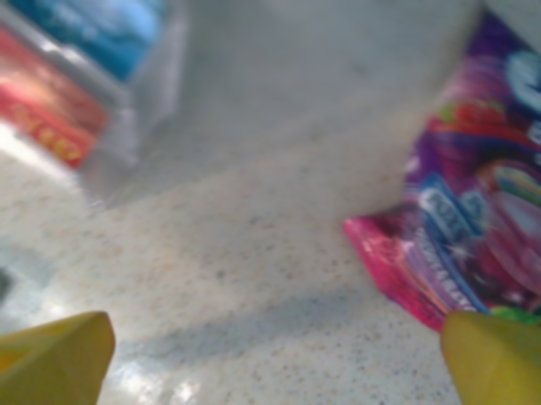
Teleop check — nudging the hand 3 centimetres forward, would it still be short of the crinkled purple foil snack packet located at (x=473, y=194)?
Yes.

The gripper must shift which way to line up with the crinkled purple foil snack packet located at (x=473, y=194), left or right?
Right.

